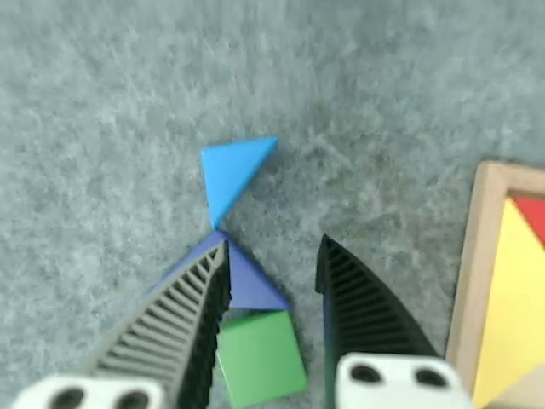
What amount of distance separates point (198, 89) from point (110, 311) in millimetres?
104

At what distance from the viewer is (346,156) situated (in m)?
0.17

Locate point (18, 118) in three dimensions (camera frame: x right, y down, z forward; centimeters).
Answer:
(-10.6, -3.5, 16.8)

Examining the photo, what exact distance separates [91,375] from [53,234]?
111mm

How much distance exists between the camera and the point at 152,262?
0.17 meters

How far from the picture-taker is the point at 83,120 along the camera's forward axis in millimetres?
169

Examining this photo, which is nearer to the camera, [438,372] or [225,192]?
[438,372]

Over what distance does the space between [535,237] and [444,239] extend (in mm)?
35

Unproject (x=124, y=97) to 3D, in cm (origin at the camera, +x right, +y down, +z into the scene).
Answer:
(-6.1, -4.5, 17.0)

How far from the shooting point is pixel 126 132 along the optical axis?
16.9 centimetres

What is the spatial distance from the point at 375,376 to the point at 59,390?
0.06 metres

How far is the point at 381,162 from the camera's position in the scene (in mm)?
174

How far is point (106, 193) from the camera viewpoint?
16.9cm

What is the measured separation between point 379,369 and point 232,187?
101mm

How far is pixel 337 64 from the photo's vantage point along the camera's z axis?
17.4 cm

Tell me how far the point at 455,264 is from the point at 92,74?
0.598 feet

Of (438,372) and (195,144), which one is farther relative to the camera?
(195,144)

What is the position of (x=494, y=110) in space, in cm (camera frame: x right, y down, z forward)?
(10.4, -4.0, 17.6)

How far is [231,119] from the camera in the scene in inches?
6.76

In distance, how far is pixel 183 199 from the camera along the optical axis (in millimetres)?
170
